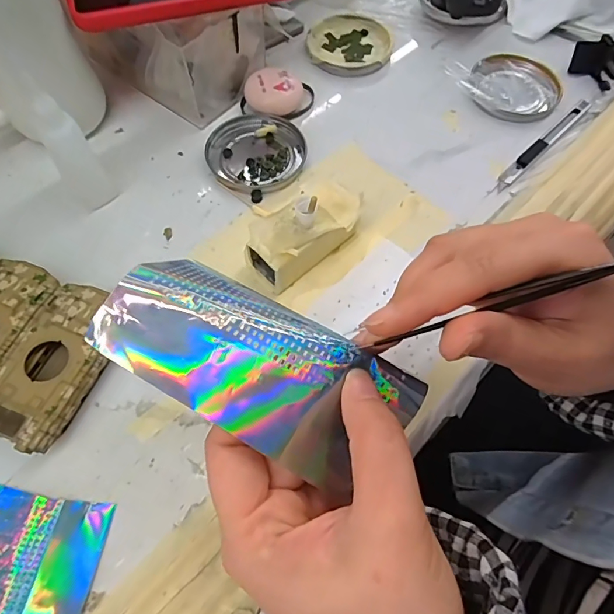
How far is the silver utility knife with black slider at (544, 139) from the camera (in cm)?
36.1
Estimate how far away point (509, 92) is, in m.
0.38
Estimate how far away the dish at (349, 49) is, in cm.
41.4
